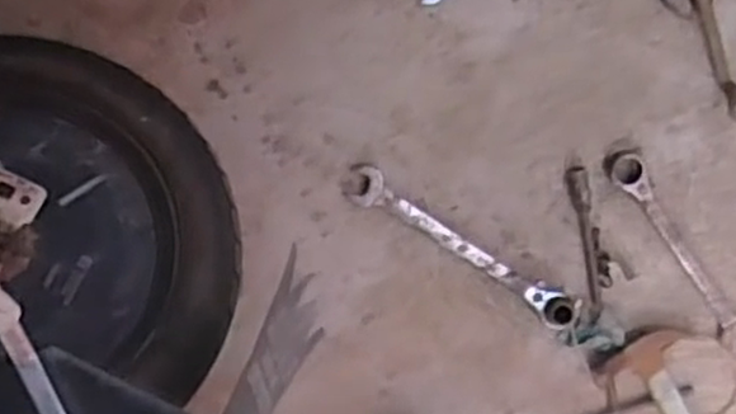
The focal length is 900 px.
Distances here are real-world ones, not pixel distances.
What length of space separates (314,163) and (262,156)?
5.3 centimetres

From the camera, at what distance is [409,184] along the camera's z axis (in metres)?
0.926

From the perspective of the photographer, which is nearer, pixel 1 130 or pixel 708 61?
pixel 1 130

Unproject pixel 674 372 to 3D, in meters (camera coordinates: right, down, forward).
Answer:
(0.353, 0.191, 1.018)

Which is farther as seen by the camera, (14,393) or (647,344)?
(647,344)

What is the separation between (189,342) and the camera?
71.5 cm

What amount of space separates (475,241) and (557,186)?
10.9 cm

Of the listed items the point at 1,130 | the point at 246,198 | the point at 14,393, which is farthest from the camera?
the point at 246,198

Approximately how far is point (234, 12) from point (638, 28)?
42.6cm

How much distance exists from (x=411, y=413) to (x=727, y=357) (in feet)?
1.234

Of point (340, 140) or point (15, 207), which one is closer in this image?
point (15, 207)

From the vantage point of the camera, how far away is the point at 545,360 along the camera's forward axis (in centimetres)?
99.9

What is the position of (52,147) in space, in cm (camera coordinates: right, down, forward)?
(-25.1, -4.7, 73.2)

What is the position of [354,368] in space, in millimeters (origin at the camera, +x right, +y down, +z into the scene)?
(-14, 173, 967)

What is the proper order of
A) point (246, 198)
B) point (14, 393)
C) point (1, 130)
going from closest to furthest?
point (14, 393) → point (1, 130) → point (246, 198)

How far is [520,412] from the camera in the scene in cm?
101.0

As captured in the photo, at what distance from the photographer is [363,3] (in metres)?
0.899

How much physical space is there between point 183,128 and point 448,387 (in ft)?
1.393

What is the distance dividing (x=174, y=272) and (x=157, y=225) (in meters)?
0.041

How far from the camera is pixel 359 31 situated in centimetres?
90.2

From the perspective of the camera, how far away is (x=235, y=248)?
0.748 m

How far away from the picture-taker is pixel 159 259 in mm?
732

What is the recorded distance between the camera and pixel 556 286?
0.975 m
